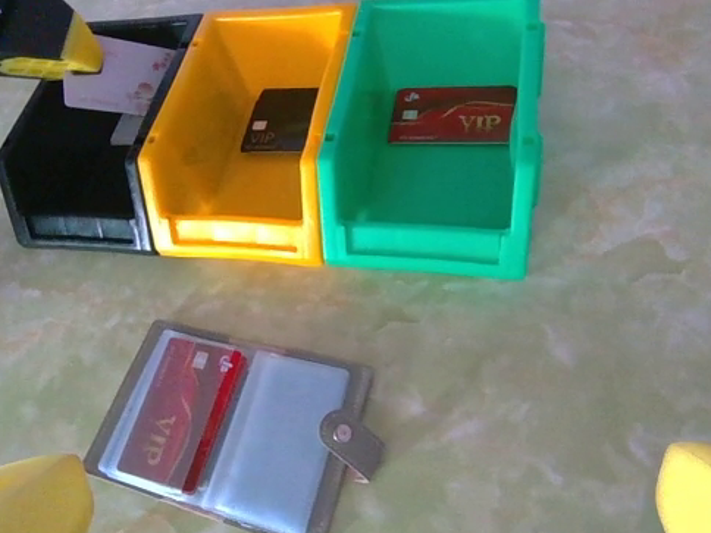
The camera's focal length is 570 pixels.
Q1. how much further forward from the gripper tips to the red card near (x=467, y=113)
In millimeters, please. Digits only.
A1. 350

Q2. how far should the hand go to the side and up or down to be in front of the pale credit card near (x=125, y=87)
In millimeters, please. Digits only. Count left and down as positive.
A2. 176, -8

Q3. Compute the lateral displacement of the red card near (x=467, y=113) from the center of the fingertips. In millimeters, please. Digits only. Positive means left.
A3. -74

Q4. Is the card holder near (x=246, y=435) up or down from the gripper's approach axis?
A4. down

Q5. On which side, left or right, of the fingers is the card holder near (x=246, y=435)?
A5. left

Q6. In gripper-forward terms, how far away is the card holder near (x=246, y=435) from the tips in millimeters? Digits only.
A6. 190

